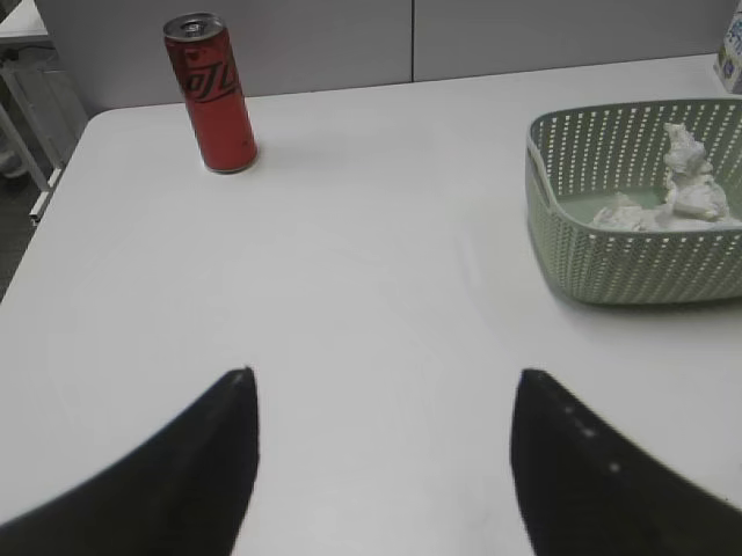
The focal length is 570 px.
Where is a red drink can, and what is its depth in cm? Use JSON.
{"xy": [211, 94], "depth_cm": 50.7}
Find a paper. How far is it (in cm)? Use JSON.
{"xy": [689, 191], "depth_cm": 47.8}
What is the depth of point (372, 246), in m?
0.487
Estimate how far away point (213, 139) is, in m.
0.540
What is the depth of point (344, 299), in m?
0.448
